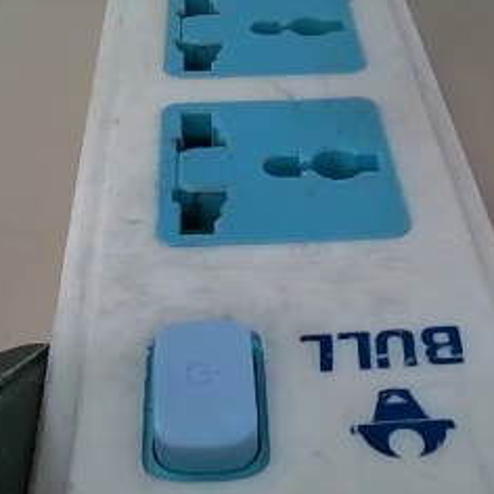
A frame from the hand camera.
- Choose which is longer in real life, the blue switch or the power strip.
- the power strip
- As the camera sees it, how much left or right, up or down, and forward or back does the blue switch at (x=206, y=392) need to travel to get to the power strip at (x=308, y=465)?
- 0.010 metres right; 0.007 metres down; 0.002 metres back
